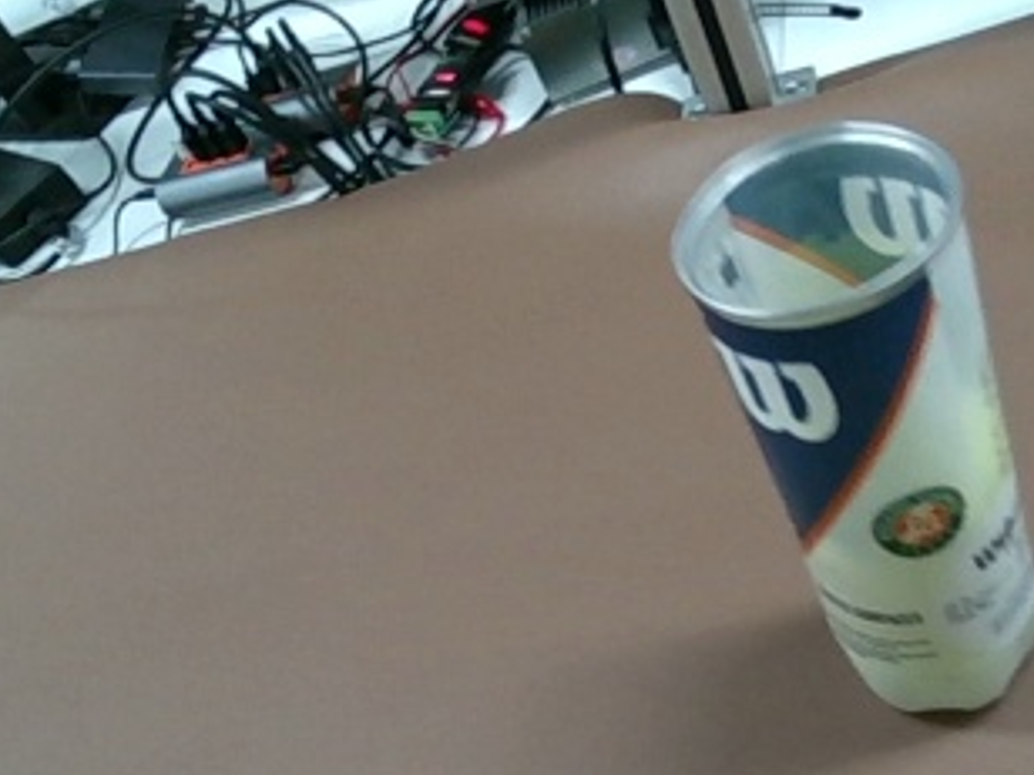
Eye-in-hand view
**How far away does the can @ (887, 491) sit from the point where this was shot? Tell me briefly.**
In this image, the depth of the can @ (887, 491) is roughly 14.6 in.

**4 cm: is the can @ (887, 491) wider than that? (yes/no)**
yes

